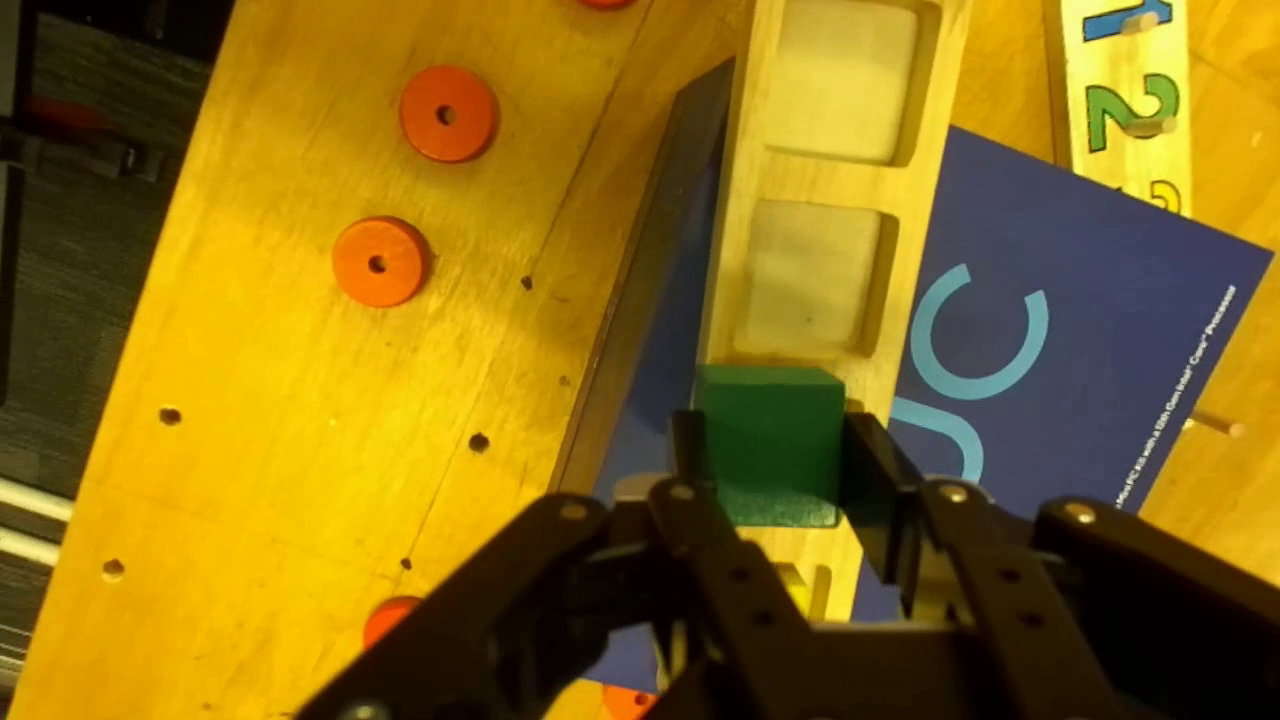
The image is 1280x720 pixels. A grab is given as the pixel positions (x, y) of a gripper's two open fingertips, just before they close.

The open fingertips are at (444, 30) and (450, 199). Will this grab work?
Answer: Yes

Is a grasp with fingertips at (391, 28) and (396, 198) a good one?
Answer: No

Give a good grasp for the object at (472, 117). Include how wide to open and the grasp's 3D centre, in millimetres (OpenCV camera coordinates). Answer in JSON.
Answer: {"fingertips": [[427, 189], [477, 46]], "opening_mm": 60, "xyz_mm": [-78, -99, 297]}

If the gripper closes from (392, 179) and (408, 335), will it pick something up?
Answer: Yes

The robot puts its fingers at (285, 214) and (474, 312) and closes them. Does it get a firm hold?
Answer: Yes

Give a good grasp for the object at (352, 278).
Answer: [[344, 195], [419, 322]]

